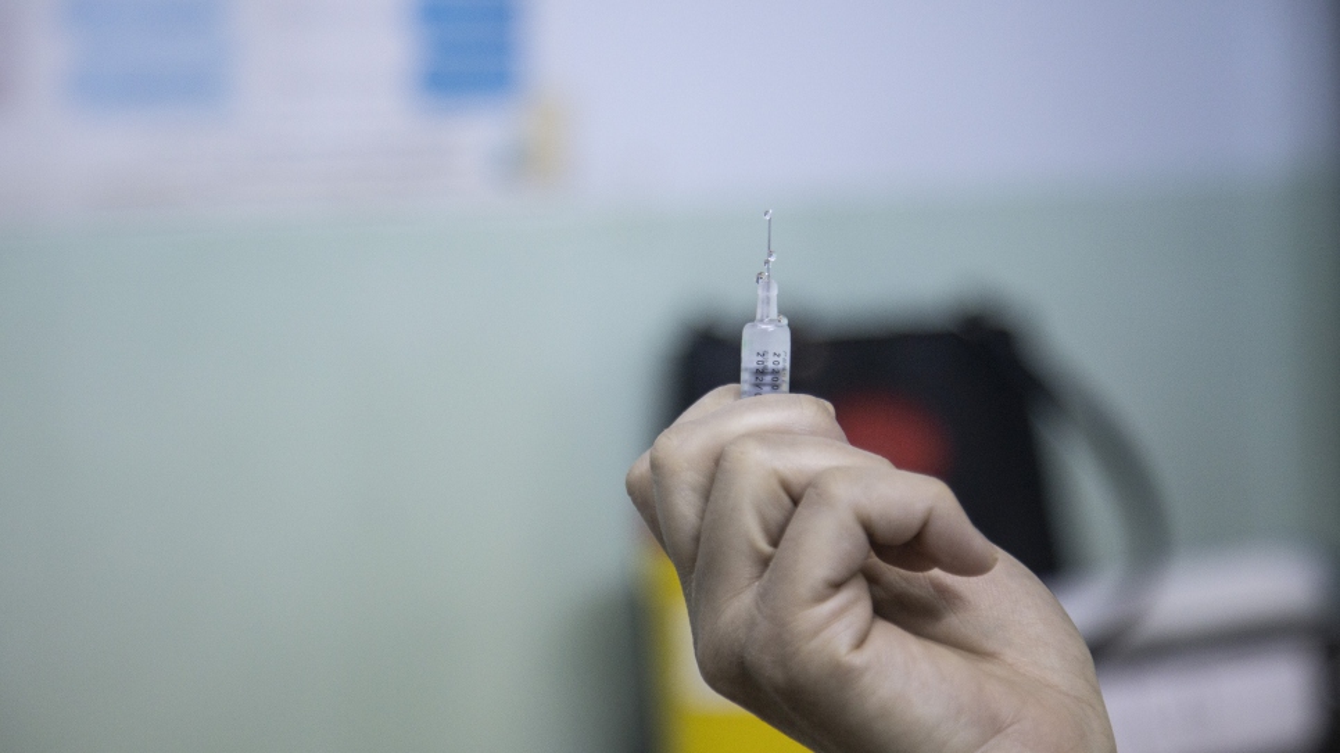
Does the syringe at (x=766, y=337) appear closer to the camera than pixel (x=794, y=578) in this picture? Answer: No.
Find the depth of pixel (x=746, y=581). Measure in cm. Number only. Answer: 29.0
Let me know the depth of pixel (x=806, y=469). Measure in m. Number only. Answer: 0.287
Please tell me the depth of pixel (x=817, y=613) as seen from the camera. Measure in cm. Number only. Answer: 27.4
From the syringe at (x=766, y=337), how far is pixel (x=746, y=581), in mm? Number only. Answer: 69
